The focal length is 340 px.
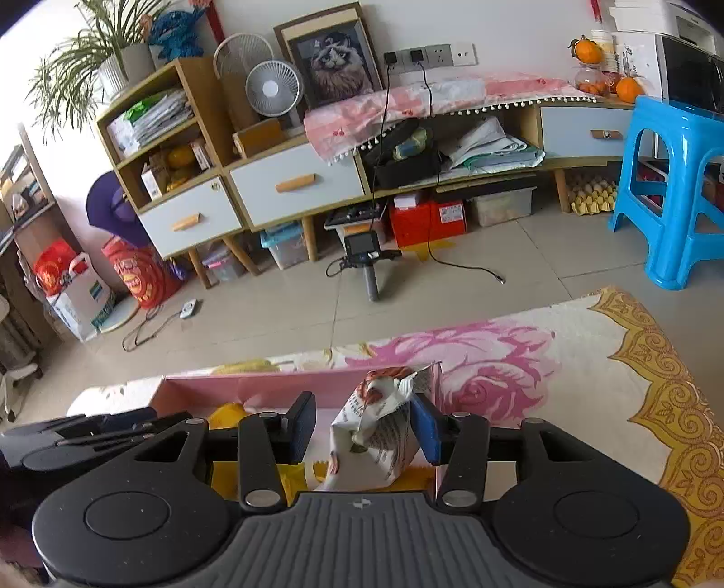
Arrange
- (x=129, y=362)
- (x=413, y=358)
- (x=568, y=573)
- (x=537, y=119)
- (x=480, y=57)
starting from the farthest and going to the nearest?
(x=129, y=362)
(x=480, y=57)
(x=537, y=119)
(x=413, y=358)
(x=568, y=573)

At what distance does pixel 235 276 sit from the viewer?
1.166 m

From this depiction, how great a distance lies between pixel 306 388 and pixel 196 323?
0.959m

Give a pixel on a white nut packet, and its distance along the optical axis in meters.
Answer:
(380, 429), 0.166 meters

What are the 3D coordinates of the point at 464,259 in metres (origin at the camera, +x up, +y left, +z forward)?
(0.167, -0.280, 0.897)

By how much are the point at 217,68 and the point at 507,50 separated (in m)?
0.958

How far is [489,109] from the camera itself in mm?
734

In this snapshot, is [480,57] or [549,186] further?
[549,186]

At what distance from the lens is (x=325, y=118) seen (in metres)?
0.799

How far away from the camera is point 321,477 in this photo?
0.615 ft

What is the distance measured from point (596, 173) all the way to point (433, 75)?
0.684 metres

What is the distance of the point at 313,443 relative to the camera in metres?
0.236

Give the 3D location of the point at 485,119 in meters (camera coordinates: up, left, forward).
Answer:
(0.588, -0.356, 0.813)

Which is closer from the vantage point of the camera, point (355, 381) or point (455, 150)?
point (355, 381)

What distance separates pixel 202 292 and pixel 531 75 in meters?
1.376

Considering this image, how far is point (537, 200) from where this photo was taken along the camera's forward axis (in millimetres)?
1030

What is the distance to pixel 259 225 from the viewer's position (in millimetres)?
977

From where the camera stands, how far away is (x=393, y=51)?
2.690 feet
